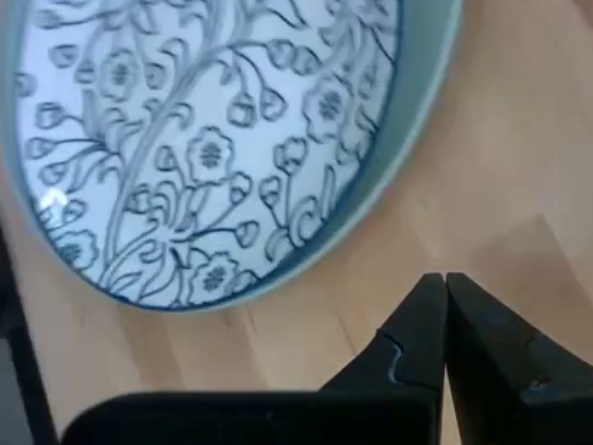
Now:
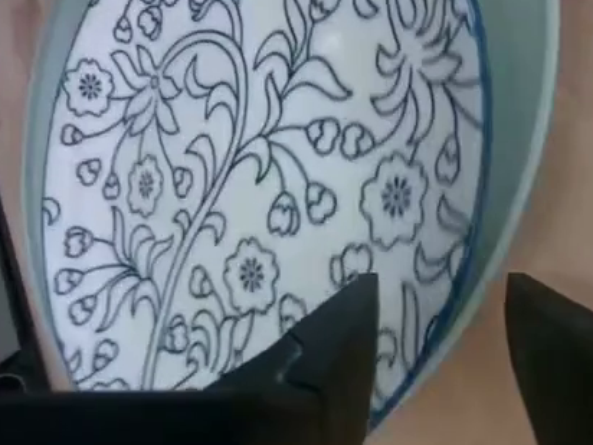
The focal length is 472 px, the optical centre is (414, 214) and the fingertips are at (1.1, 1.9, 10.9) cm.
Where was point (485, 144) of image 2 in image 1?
[393, 74]
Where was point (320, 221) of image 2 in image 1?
[270, 118]
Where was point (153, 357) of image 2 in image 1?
[118, 216]
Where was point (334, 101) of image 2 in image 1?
[291, 28]
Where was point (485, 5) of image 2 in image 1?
out of view
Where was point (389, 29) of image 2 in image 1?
out of view
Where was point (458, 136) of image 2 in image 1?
[377, 66]
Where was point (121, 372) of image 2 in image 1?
[89, 225]
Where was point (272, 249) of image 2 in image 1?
[230, 137]
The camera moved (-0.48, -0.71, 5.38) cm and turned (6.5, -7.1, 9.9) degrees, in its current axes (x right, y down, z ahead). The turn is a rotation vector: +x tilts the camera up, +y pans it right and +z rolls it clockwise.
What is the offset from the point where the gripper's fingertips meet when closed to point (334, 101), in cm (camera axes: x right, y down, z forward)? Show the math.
In image 1: (291, 28)
Lens distortion: small
Without the rotation = (291, 28) rotated by (-6.5, 7.1, -9.9) degrees = (331, 109)
Shift in y = 109 - 101 = 8 px, too small to triangulate
Estimated depth ≈ 14.7 cm
Right of the camera = (x - centre x) · depth / focal length = (334 - 414) · 14.7 / 472 = -2.5 cm
Down from the camera = (y - centre y) · depth / focal length = (101 - 214) · 14.7 / 472 = -3.5 cm
Offset = (right, down, depth) - fingertips = (-2.5, -3.5, 14.7) - (1.1, 1.9, 10.9) = (-3.6, -5.4, 3.8) cm
Between the fingers? no
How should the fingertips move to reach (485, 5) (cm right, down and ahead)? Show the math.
In image 1: out of view, so can't triangulate
Estimated depth ≈ 12.3 cm
Right of the camera = (x - centre x) · depth / focal length = (485 - 414) · 12.3 / 472 = 1.9 cm
Down from the camera = (y - centre y) · depth / focal length = (5 - 214) · 12.3 / 472 = -5.4 cm
Offset = (right, down, depth) - fingertips = (1.9, -5.4, 12.3) - (1.1, 1.9, 10.9) = (0.8, -7.3, 1.4) cm
Between the fingers? no
